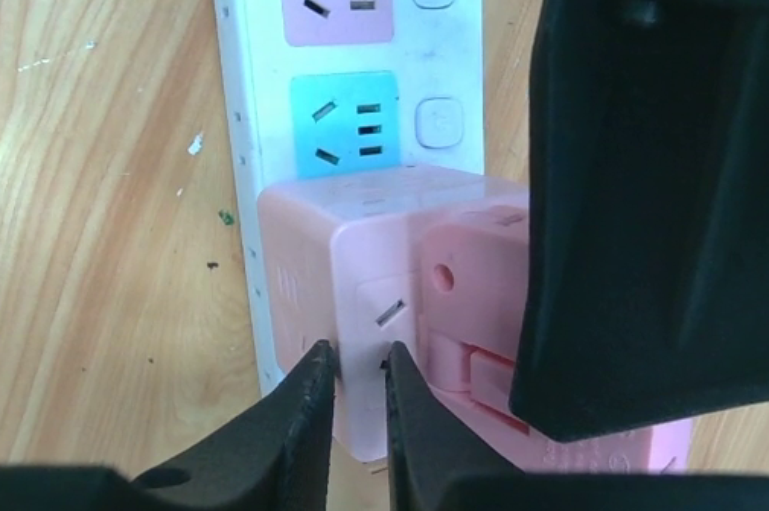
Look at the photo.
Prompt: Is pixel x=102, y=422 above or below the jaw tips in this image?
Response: Below

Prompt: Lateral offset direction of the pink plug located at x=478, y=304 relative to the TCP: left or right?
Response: Right

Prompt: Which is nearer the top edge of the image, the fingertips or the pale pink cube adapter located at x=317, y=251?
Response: The pale pink cube adapter located at x=317, y=251

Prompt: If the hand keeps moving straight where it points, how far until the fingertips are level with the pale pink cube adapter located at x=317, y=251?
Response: 1.7 cm

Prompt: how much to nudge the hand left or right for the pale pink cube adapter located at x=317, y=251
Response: 0.9 cm to the left

